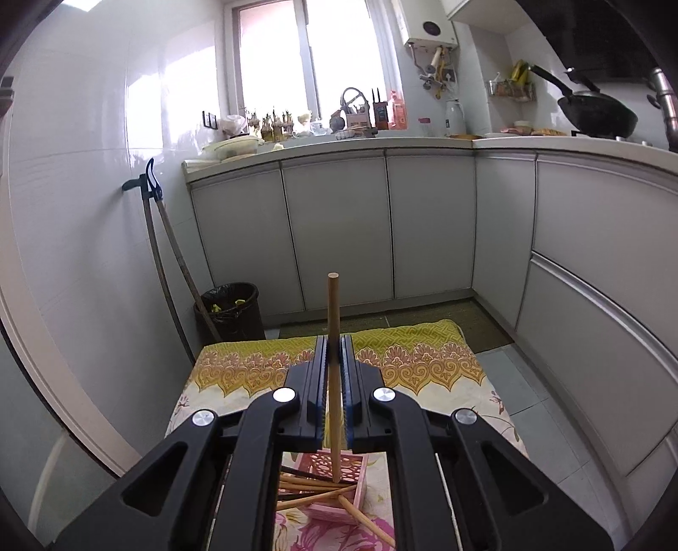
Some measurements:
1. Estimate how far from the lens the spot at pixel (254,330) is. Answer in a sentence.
From the lens, the spot at pixel (254,330) is about 92.9 cm away.
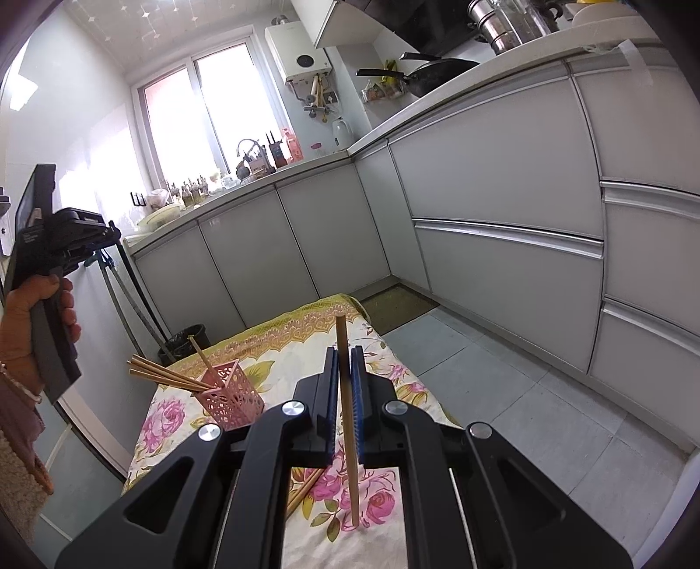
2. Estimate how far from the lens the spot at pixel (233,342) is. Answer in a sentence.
From the lens, the spot at pixel (233,342) is about 70.1 cm away.
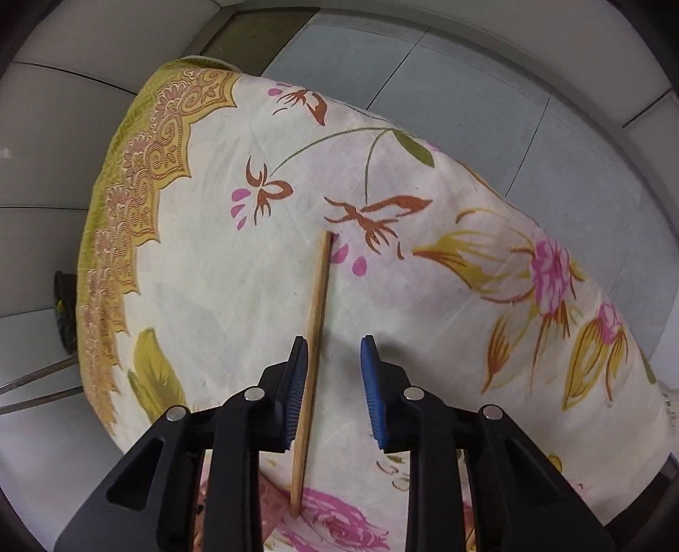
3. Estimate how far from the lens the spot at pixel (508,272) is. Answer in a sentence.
From the lens, the spot at pixel (508,272) is about 10.2 cm away.
